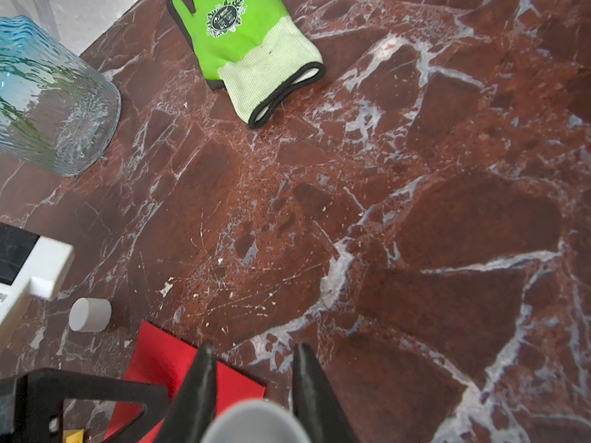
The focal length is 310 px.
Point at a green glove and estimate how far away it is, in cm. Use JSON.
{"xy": [258, 57], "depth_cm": 27.8}
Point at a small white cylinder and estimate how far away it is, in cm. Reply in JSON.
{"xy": [91, 310], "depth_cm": 25.0}
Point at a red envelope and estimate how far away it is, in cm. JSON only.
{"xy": [162, 358], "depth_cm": 22.2}
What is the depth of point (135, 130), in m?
0.343
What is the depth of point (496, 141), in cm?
17.5
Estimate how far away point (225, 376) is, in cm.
19.6
